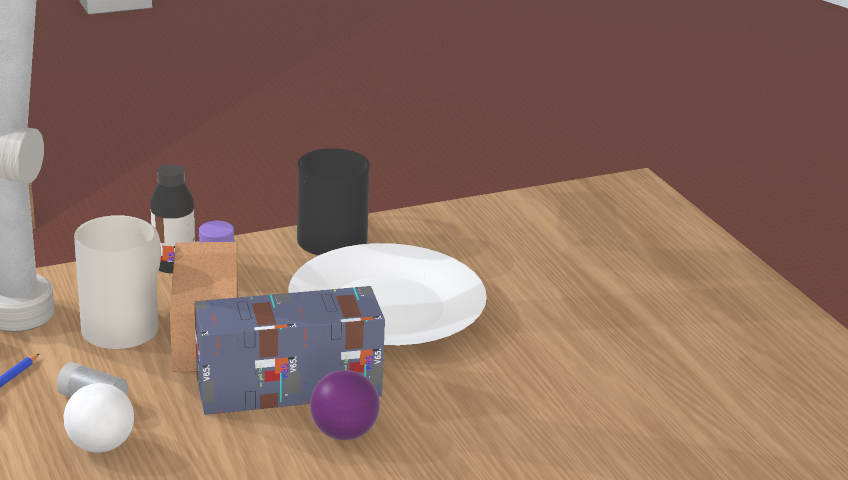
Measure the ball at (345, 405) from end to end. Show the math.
Real span ≈ 6.4 cm
Edge pixels: (345, 370), (345, 439)
Span in pixels = 439 - 370 = 69 px
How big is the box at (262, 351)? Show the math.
Real span ≈ 18.2 cm
Edge pixels: (196, 358), (383, 341)
Span in pixels = √((383 - 196)² + (358 - 341)²) = 188 px
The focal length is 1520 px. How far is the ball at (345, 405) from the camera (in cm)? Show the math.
Distance = focal length × real span / span in pixels = 1520 × 6.4 / 69 = 141.0 cm
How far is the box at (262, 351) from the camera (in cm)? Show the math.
Distance = focal length × real span / span in pixels = 1520 × 18.2 / 188 = 147.1 cm
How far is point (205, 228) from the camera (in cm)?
167.2
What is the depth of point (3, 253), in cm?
156.5
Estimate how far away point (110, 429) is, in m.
1.391
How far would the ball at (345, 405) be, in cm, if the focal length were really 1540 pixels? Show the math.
Distance = focal length × real span / span in pixels = 1540 × 6.4 / 69 = 142.8 cm
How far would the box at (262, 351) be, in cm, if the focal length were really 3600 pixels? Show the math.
Distance = focal length × real span / span in pixels = 3600 × 18.2 / 188 = 348.5 cm
